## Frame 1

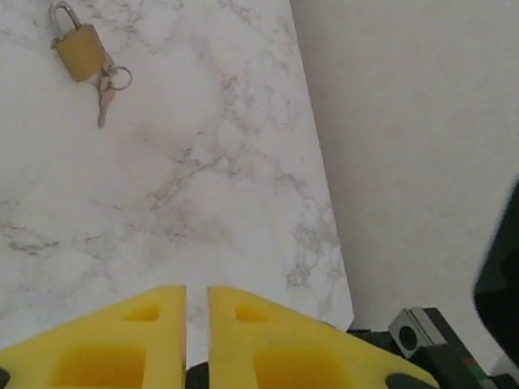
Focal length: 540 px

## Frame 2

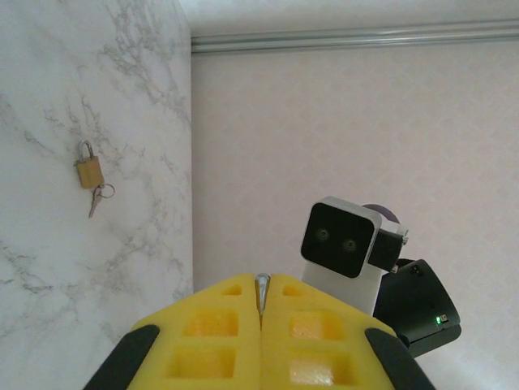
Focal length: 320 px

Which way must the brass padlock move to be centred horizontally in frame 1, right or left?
right

